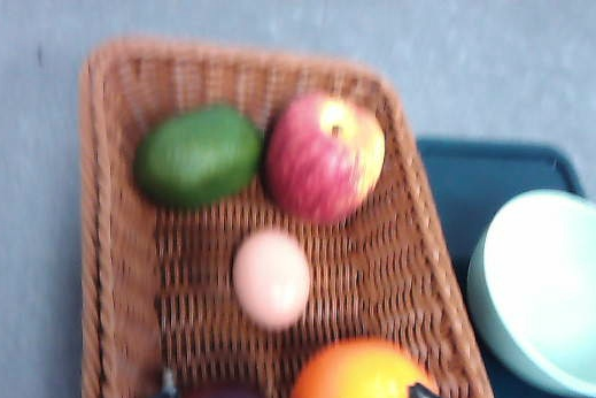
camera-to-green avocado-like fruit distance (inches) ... 11.2
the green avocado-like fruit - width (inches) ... 2.0
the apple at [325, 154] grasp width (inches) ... 2.6
